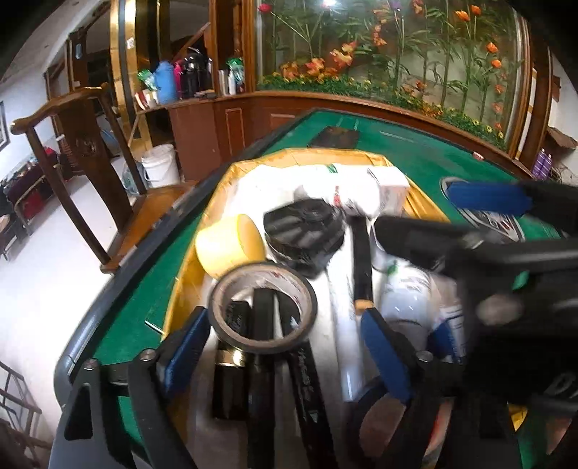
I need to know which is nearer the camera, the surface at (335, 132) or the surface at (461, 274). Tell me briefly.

the surface at (461, 274)

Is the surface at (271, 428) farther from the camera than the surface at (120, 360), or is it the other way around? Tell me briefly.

Looks like the surface at (120, 360).

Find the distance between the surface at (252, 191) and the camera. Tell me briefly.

Maybe 201 mm.

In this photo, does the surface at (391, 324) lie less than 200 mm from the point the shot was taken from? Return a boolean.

true

